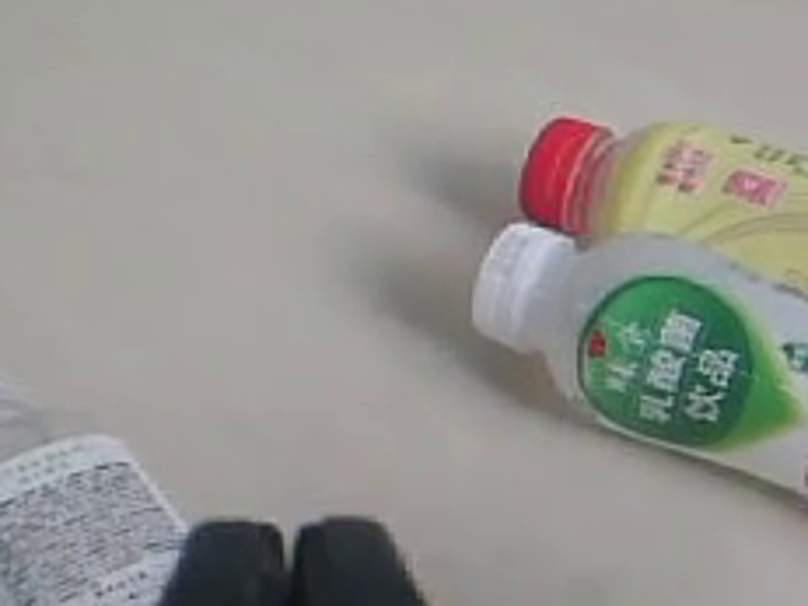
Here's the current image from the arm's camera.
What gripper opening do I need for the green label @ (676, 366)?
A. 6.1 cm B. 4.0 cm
A. 6.1 cm
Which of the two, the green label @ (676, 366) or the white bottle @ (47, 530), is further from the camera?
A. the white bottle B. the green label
B. the green label
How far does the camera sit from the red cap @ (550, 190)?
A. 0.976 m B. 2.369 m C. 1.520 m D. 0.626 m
D. 0.626 m
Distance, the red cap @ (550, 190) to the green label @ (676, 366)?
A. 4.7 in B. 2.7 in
A. 4.7 in
